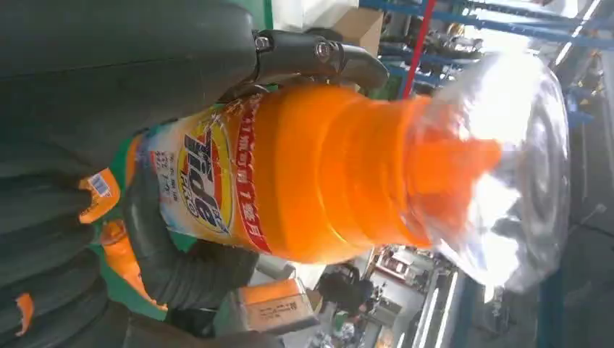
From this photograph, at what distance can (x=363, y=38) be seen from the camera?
964 millimetres

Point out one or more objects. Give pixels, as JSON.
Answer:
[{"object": "bottle", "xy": [326, 175]}]
